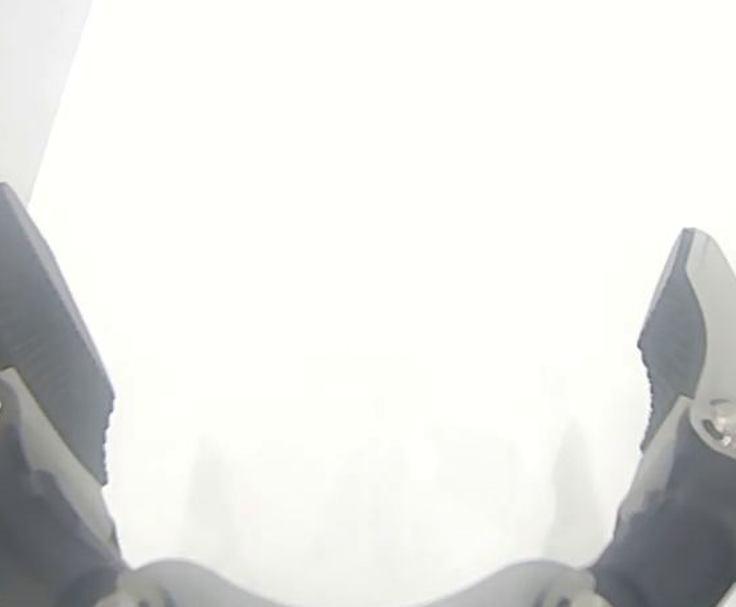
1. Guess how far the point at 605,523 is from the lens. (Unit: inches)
about 7.9 inches
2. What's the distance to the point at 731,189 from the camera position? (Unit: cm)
about 24.8 centimetres
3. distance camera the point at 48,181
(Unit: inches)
about 12.0 inches
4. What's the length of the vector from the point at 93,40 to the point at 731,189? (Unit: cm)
about 33.8 centimetres
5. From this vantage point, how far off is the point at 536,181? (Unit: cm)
about 26.3 centimetres
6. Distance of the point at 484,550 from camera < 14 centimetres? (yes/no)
no
